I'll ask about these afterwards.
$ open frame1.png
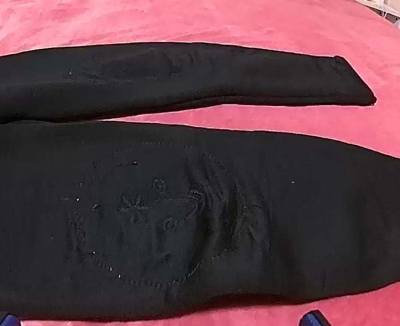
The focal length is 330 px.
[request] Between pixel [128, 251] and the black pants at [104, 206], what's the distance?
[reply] About 45 millimeters
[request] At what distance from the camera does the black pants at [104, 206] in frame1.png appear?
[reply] About 248 millimeters
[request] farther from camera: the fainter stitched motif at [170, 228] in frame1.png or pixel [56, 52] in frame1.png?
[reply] Pixel [56, 52] in frame1.png
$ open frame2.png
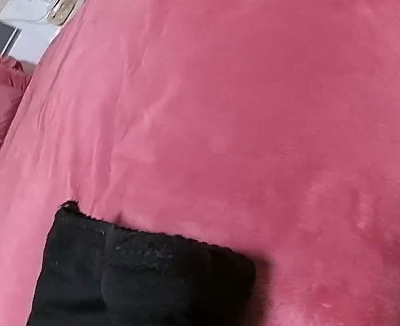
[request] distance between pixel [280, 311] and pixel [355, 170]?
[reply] About 51 millimeters
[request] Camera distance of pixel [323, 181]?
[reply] About 108 millimeters
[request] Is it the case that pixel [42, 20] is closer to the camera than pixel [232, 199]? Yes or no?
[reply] No
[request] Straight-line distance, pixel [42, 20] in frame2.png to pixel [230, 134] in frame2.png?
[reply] About 2071 millimeters
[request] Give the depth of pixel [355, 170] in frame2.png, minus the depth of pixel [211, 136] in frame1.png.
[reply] -218 millimeters
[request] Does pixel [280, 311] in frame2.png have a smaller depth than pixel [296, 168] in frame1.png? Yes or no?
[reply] Yes
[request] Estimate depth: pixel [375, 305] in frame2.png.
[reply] About 76 millimeters
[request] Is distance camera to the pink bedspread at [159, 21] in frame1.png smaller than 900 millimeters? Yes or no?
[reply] Yes
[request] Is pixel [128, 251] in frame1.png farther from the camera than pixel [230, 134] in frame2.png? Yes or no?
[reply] Yes
